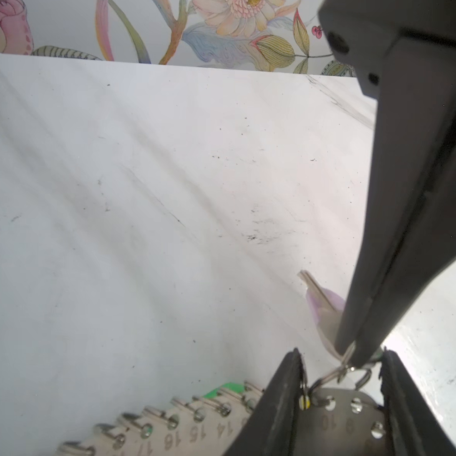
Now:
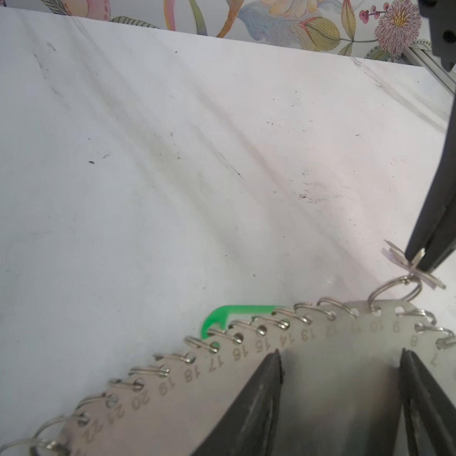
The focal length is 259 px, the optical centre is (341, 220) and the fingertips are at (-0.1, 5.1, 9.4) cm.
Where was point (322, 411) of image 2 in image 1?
out of view
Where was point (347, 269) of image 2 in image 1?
[301, 316]
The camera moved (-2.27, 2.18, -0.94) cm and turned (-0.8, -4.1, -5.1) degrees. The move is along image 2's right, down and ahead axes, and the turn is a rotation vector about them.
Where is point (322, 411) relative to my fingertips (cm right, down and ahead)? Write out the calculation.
Same point in image 1: out of view, so can't triangulate
Depth ≈ 8.8 cm
Right of the camera ≈ -0.7 cm
Down from the camera ≈ 6.0 cm
From the fingertips = (right, down, depth) − fingertips = (-0.7, 6.0, 8.8) − (-0.1, 5.1, 9.4) = (-0.6, 0.9, -0.6) cm
Between the fingers? yes
